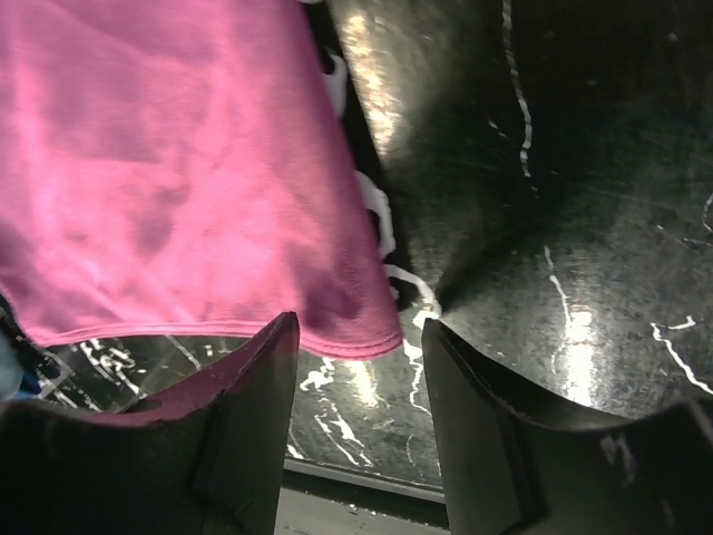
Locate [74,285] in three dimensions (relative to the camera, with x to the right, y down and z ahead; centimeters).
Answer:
(-14.8, 0.7, 22.3)

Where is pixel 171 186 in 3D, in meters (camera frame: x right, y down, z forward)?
(-0.069, -0.031, 0.158)

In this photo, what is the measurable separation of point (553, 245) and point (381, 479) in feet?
0.587

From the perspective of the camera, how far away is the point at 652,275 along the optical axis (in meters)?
0.117

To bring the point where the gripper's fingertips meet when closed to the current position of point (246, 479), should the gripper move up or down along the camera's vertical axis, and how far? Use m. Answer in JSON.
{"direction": "down", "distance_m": 0.024}

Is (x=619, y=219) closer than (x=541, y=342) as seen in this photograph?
Yes

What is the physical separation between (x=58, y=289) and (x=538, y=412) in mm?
249

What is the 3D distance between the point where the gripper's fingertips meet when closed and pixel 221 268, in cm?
6.2

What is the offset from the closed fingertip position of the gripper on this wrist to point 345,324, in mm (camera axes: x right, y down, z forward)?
(-4, -1, 6)

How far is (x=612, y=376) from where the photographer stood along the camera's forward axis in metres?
0.142

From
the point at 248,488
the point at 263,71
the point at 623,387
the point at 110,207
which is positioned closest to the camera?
the point at 248,488

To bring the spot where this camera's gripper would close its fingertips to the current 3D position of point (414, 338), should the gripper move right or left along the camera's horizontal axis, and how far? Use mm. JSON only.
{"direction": "right", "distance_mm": 22}

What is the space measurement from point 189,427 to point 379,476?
8.05 inches

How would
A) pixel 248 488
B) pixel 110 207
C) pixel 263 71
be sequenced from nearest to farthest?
pixel 248 488, pixel 263 71, pixel 110 207

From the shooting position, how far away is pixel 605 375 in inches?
5.61

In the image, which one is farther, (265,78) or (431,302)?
(431,302)

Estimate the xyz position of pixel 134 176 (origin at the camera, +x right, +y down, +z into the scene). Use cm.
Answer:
(-8.5, -3.6, 16.3)

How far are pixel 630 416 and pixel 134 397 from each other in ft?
0.977

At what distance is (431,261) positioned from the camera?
140 millimetres

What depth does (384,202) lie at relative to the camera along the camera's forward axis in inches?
5.25

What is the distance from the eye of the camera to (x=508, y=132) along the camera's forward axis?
0.108m

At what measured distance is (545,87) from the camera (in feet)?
0.326

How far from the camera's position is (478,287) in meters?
0.140

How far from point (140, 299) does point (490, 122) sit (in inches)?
6.89

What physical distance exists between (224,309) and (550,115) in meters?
0.143

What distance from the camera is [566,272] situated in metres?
0.126

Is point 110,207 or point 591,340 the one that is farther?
point 110,207
